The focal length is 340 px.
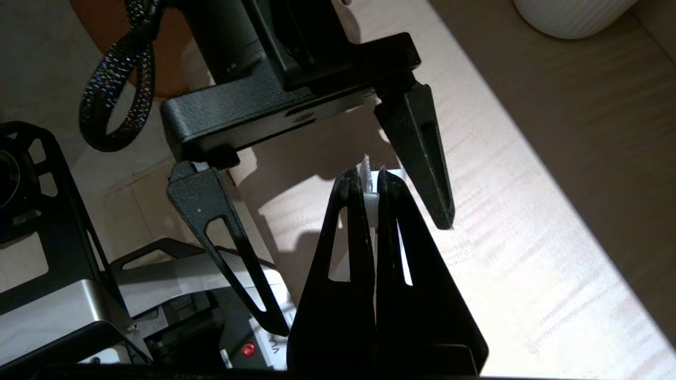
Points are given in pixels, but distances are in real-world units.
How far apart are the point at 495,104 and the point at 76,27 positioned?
1.542m

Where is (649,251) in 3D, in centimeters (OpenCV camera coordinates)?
(22.4, 4.5, 24.2)

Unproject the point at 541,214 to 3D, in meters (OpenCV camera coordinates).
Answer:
(0.149, 0.019, 0.248)

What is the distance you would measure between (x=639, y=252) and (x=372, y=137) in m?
0.211

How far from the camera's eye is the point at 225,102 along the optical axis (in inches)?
4.60

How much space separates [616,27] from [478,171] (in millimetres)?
184

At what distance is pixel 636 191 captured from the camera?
25.3 cm

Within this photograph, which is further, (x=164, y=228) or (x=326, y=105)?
(x=164, y=228)

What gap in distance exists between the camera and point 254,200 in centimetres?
25.9

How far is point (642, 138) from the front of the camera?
0.264 meters

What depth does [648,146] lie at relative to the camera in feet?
0.860

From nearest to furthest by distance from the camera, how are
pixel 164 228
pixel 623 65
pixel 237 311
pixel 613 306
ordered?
pixel 613 306
pixel 623 65
pixel 237 311
pixel 164 228

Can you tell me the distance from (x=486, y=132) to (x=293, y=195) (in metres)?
0.157

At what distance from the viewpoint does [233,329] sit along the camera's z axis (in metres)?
0.717

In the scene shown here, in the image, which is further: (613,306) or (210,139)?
(613,306)

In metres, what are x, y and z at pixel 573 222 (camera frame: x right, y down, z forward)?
(0.172, 0.025, 0.247)

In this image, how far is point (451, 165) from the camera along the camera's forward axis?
25.8 cm

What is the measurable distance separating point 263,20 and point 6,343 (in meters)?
0.477

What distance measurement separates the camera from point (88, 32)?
0.653 metres

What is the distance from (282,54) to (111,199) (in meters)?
1.179

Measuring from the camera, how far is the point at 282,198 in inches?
9.98

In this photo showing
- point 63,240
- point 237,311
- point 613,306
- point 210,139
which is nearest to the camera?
point 210,139

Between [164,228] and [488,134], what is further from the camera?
[164,228]
